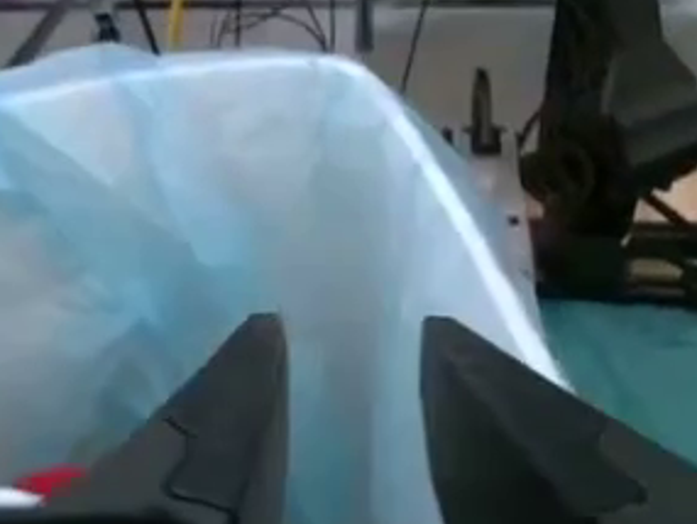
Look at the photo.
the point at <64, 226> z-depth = 25.8 centimetres
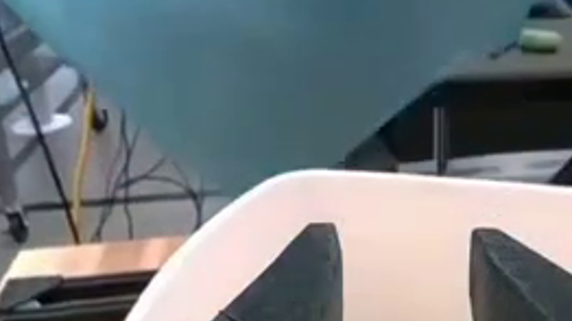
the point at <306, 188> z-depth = 36.8 centimetres
